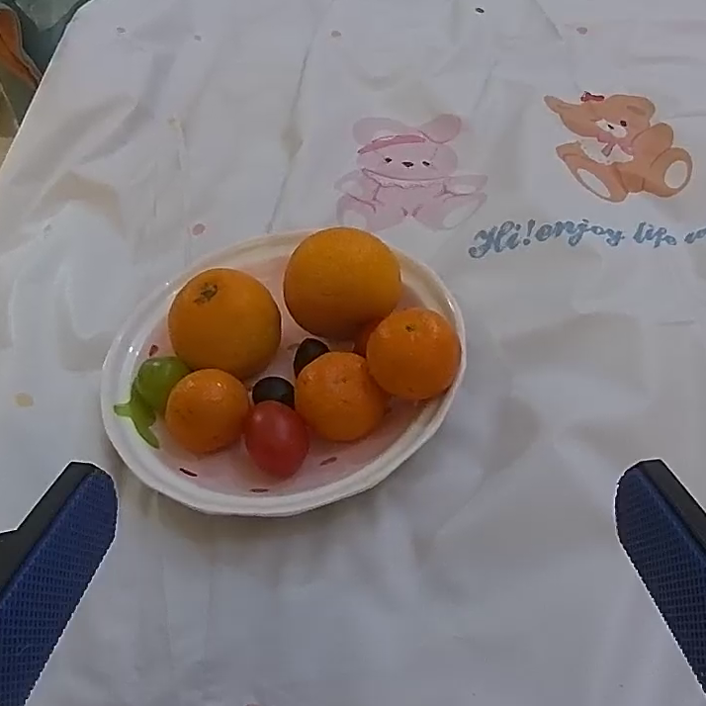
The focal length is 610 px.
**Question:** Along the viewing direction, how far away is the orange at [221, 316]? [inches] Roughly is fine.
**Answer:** 12 inches

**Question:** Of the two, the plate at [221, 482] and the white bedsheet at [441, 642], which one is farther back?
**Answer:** the plate

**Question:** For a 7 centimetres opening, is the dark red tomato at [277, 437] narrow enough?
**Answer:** yes

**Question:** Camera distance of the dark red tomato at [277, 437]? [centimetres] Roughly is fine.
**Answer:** 28 centimetres

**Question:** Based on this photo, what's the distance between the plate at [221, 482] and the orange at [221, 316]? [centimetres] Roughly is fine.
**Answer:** 8 centimetres

